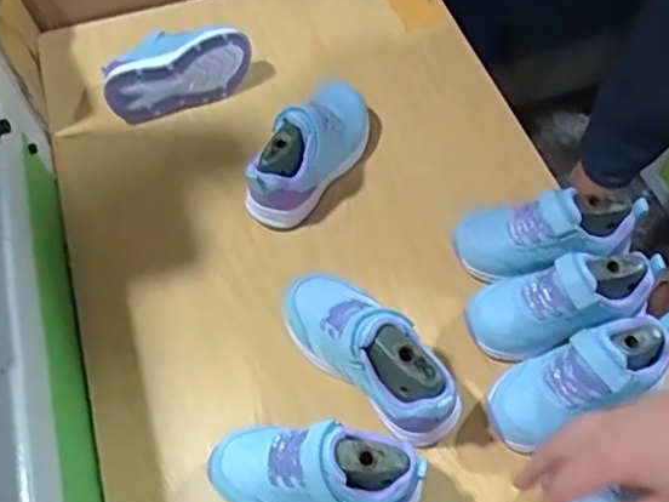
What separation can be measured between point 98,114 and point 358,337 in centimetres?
41.8

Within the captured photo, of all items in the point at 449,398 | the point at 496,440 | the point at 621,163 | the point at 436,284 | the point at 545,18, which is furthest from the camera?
the point at 545,18

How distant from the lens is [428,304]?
0.613m

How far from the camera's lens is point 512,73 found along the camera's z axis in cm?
163.2

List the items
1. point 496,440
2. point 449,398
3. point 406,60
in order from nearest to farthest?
point 449,398
point 496,440
point 406,60

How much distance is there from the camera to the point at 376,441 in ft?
1.597

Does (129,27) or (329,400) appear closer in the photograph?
(329,400)

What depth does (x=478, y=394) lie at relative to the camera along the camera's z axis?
0.563 meters

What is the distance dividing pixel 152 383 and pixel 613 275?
1.272 feet

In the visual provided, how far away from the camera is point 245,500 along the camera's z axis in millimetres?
498

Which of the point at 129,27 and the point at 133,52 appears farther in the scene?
the point at 129,27

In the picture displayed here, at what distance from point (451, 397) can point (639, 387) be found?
0.151 meters

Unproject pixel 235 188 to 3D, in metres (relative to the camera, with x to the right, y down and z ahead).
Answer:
(-0.098, -0.062, 0.691)

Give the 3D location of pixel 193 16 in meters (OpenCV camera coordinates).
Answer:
(-0.167, -0.278, 0.823)

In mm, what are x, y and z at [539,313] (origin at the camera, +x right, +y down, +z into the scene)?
(167, 51, 549)

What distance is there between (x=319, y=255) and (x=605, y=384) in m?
0.275

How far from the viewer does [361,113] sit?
0.715m

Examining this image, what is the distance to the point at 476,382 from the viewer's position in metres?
0.567

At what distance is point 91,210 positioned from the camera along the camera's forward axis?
2.198 ft

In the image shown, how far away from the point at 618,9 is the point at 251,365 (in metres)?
1.284

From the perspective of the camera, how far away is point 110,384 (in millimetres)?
576

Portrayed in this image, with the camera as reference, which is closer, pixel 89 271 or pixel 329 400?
pixel 329 400

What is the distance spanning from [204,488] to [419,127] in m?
0.421
